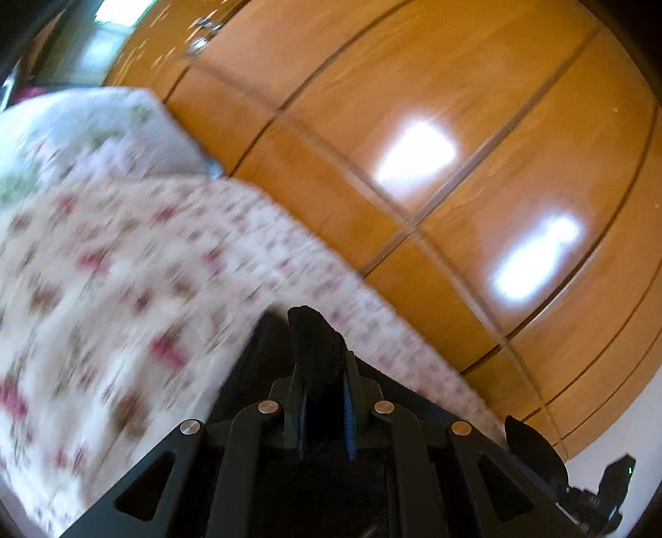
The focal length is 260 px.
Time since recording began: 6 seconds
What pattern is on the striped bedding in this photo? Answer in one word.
Floral
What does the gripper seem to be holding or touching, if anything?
A piece of black fabric
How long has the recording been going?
The recording has been going for 6 seconds.
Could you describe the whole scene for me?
A wide, distorted view shows a bed with pale flowered bedding and a pillow beside shiny orange-brown wooden panels with dark grooves. Bright reflections shine on the wood, and the black parts of a gripper fill the bottom of the view, with some dark fabric at its tips.
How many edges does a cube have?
A cube has 12 edges.
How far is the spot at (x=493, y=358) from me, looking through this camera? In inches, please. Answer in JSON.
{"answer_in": 21.3}
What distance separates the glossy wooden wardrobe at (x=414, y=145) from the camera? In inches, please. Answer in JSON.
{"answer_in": 16.8}
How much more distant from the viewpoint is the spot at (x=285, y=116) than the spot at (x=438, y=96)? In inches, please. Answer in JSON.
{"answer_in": 3.4}
